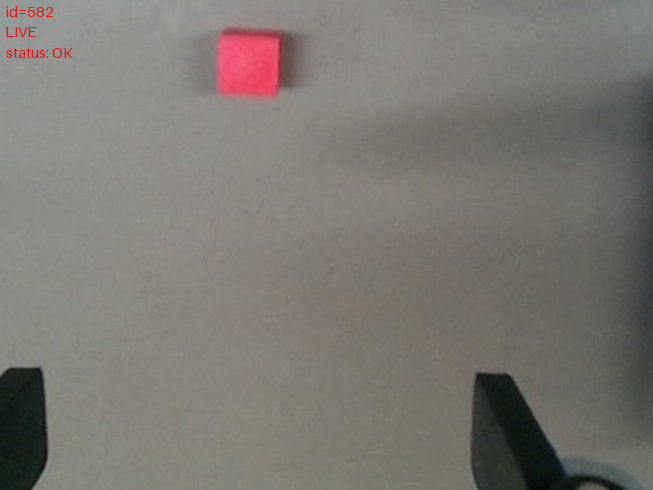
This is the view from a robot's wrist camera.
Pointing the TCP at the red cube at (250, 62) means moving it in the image up.
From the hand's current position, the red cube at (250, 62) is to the left.
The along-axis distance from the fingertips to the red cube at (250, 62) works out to 27 centimeters.
